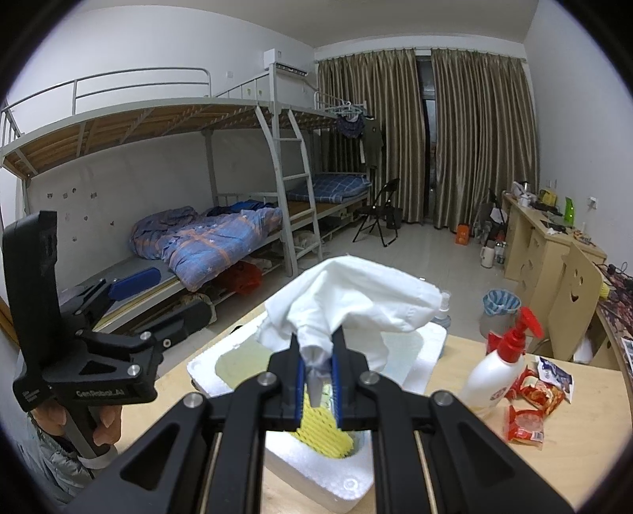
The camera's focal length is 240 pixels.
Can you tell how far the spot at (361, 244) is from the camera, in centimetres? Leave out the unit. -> 279.0
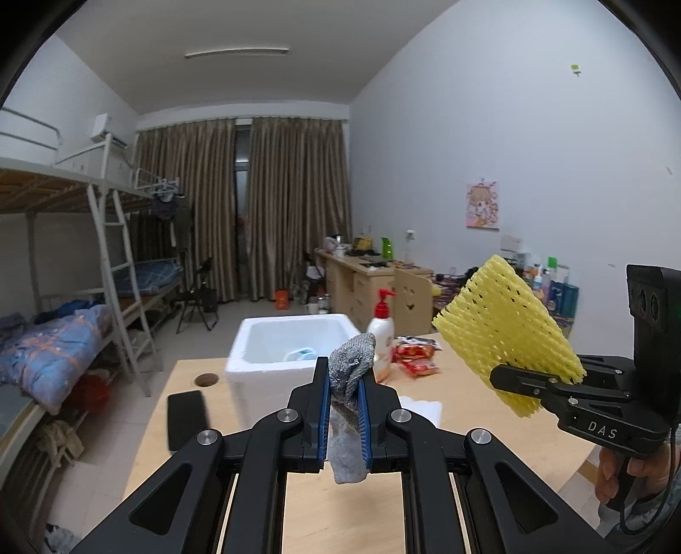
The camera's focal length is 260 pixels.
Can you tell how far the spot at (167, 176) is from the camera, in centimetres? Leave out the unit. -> 284.1
